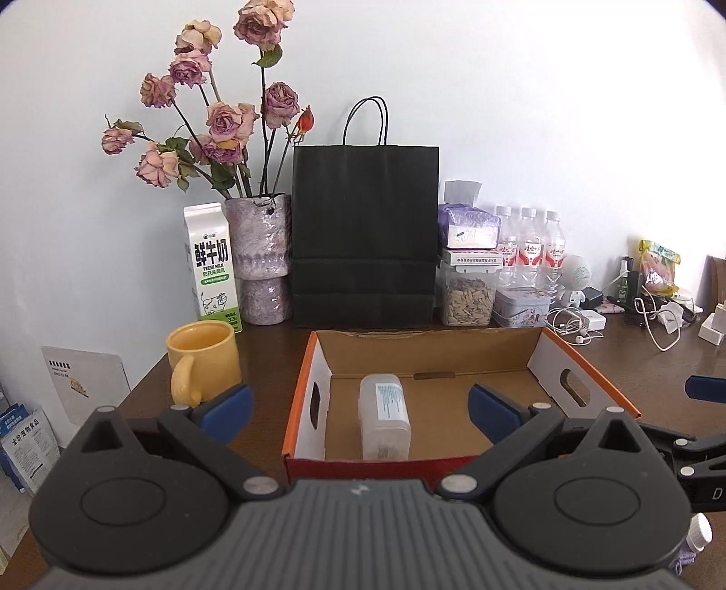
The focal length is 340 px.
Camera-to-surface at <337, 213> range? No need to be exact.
22 in
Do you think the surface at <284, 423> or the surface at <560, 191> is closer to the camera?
the surface at <284, 423>
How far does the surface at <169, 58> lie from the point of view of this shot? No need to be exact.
21 in
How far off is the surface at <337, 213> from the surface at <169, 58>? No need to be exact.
23 in
